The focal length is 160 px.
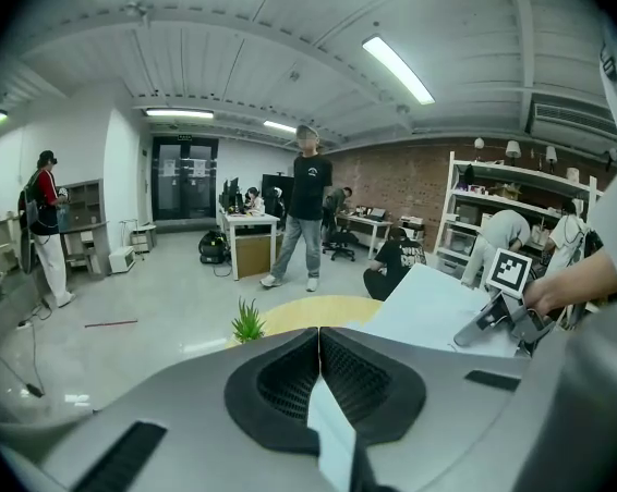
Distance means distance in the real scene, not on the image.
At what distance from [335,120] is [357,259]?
300.0 cm

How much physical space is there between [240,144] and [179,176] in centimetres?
185.7

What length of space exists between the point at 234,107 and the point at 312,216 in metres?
2.86

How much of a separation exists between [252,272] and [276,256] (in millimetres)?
385

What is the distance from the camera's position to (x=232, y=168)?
13.508 ft

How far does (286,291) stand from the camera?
1.84 meters

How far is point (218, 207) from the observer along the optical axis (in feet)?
13.83

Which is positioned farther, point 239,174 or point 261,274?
point 239,174

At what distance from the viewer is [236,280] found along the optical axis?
1.91 meters

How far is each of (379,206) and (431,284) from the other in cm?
347.3

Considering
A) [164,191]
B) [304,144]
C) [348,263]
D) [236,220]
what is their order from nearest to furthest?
[304,144] → [236,220] → [348,263] → [164,191]

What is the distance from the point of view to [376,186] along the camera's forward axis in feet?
11.35

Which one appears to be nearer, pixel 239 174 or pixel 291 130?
pixel 291 130

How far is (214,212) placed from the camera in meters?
4.26

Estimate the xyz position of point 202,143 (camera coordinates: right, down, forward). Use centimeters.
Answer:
(-282.8, -275.7, 357.8)

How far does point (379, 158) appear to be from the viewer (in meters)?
3.31

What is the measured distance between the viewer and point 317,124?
337.9cm

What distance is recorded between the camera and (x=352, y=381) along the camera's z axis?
0.07 meters

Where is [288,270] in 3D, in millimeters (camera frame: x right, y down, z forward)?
(-290, 352, 2332)

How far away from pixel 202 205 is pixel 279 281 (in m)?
3.67

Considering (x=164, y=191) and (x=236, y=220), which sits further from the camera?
(x=164, y=191)

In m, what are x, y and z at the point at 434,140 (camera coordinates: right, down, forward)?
(2.320, -1.989, 2.315)

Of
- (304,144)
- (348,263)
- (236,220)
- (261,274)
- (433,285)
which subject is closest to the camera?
(433,285)
